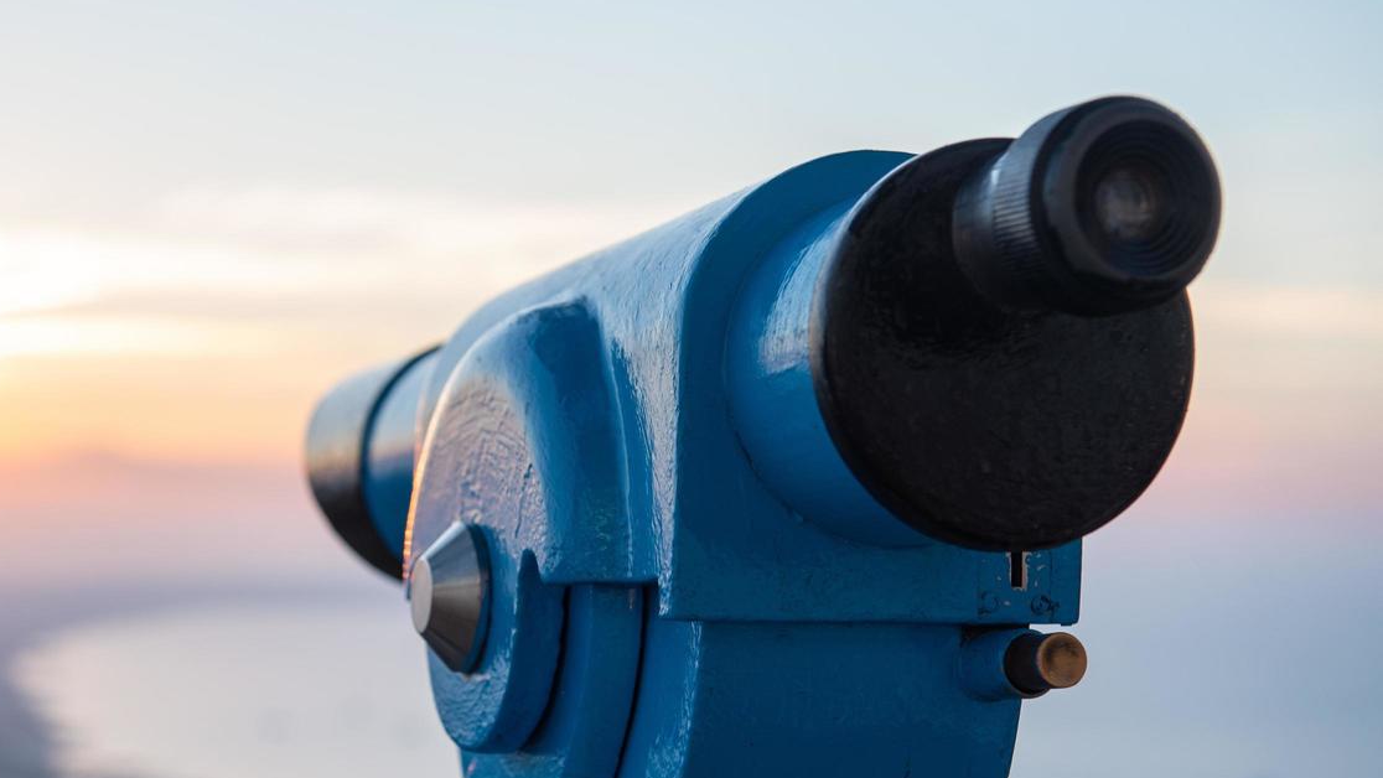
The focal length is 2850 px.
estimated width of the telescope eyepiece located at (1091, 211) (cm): 5.2
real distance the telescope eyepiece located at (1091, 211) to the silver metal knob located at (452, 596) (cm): 26.7
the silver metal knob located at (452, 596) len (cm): 4.6
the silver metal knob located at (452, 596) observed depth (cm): 89.2
